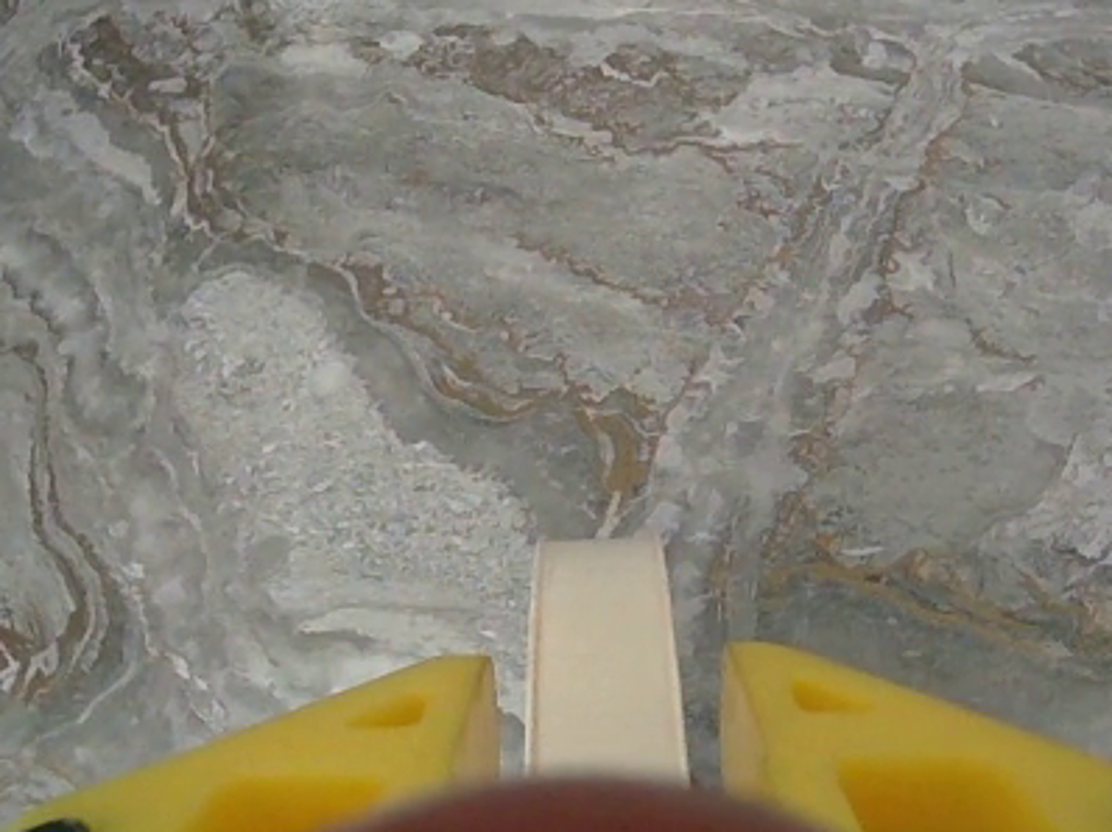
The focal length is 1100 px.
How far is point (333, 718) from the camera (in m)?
0.078
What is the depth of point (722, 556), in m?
0.271
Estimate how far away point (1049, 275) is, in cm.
29.2
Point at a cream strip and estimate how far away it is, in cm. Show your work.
Location: (607, 654)
Endpoints: (533, 652), (678, 657)
Apparent size = sqrt((678 - 533)**2 + (657 - 652)**2) = 145 px
Actual size ~ 2.1 cm
Depth = focal length * actual size / apparent size = 1100 * 2.1 / 145 = 15.9 cm
